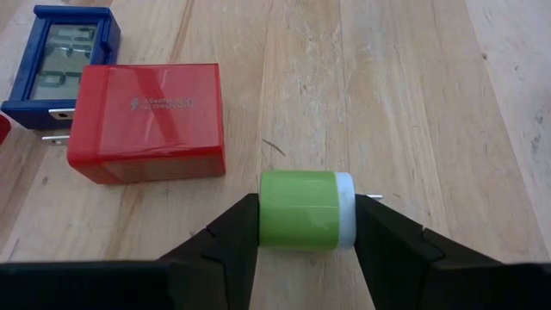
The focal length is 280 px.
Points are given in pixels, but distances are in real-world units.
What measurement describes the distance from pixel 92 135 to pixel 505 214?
0.186 metres

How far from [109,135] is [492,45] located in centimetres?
22.9

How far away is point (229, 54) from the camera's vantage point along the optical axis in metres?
0.157

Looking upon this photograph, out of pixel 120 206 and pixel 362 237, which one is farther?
pixel 120 206

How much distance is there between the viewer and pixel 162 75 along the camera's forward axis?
4.53 inches

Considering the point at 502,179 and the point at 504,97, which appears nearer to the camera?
the point at 502,179

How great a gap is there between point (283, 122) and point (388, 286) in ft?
0.296

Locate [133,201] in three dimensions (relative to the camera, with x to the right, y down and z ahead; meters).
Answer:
(-0.062, 0.019, 0.119)

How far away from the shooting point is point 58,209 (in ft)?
0.375

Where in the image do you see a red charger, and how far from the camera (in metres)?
[147, 121], 0.107 metres

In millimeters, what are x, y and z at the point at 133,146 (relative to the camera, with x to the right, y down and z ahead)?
(-53, -4, 102)

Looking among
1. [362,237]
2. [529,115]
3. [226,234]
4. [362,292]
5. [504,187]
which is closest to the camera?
[226,234]

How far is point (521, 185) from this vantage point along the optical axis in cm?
14.2

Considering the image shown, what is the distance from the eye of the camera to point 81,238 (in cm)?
11.1

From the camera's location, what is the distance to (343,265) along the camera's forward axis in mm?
118

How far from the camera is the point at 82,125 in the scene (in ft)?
0.336

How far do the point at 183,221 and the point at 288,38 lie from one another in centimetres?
11.9

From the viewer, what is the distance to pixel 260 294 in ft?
0.361
